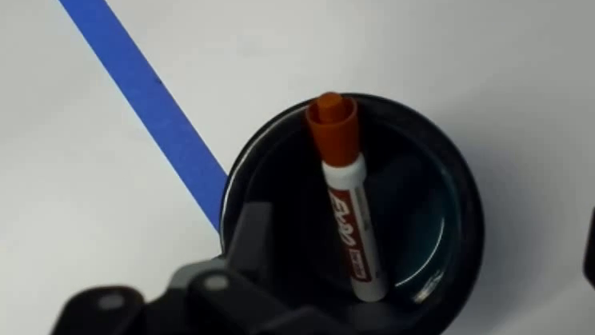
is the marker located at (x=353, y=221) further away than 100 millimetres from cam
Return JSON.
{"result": true}
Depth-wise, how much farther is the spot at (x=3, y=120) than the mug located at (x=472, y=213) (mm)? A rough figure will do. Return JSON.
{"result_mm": 154}
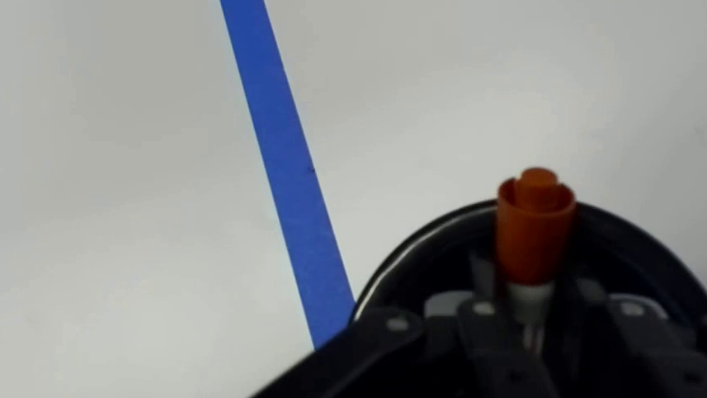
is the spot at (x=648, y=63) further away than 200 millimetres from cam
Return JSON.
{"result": true}
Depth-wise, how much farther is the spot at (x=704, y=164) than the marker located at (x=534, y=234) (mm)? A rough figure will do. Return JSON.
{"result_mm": 92}
